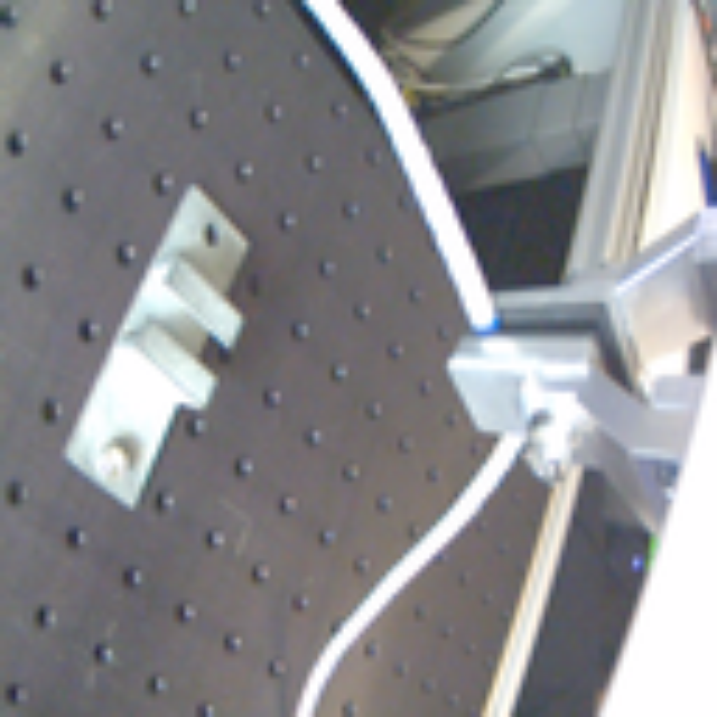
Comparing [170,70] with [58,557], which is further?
[170,70]

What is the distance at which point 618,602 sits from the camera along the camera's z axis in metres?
0.471

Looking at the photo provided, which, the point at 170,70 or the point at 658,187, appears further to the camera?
the point at 658,187

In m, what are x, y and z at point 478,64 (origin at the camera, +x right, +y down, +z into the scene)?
(0.247, -0.448, 1.117)

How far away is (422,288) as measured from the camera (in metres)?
0.300

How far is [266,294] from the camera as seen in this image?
0.796 ft

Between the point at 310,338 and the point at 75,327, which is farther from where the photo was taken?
the point at 310,338

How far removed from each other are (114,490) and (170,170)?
9.1 centimetres

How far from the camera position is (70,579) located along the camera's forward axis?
193 mm

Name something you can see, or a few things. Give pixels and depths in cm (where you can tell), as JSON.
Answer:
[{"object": "small metal bracket", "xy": [165, 338], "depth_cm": 18.6}, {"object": "perforated board", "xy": [170, 618], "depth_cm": 21.8}, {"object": "cable", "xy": [422, 198]}]

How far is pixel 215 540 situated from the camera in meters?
0.230

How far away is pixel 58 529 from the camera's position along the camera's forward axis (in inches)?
7.49

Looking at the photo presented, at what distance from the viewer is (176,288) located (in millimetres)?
189

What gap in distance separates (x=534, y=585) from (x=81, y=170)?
0.326m

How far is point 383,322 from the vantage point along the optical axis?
0.284m

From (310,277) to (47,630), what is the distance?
0.496ft

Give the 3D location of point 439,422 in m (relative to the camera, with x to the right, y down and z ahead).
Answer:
(0.045, 0.023, 0.310)

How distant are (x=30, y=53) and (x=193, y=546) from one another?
0.151 m
